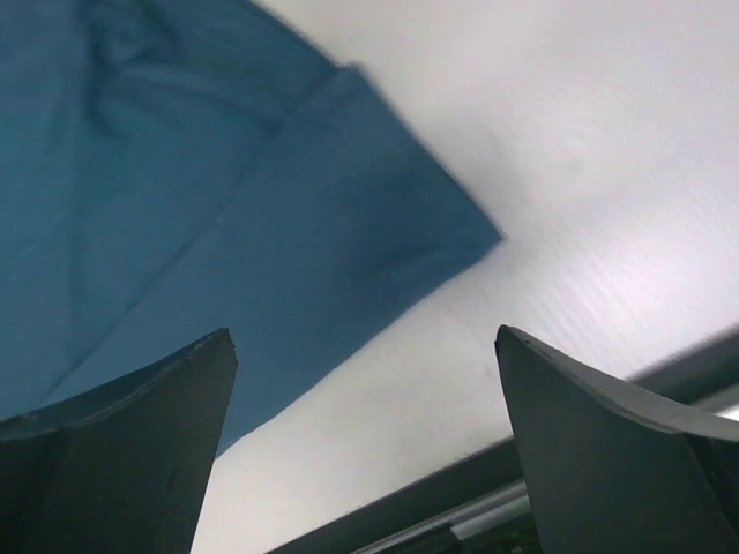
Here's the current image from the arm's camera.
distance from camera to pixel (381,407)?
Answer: 281 millimeters.
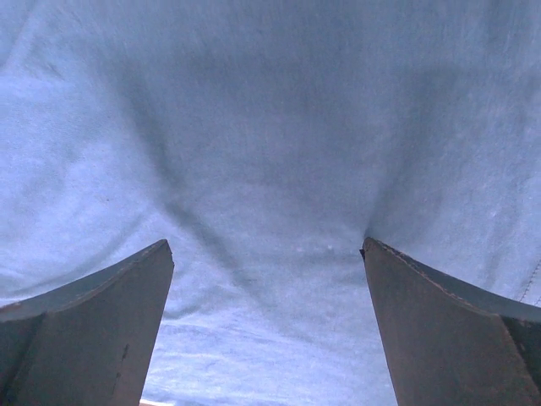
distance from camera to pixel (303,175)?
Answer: 143 millimeters.
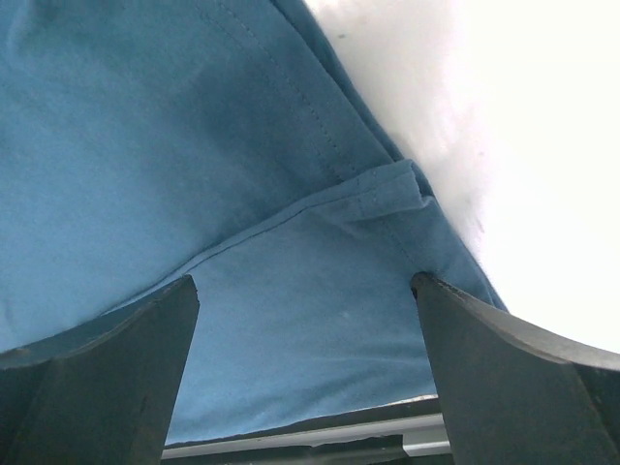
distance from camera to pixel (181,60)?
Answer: 122 millimeters.
